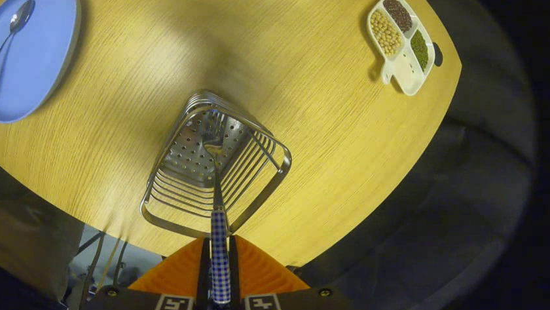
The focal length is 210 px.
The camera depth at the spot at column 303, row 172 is 29cm.
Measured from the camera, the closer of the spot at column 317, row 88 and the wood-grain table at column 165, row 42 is the wood-grain table at column 165, row 42.
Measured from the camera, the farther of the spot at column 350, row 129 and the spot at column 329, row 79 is the spot at column 350, row 129.
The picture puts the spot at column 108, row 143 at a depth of 18cm.
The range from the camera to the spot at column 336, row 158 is 30cm.
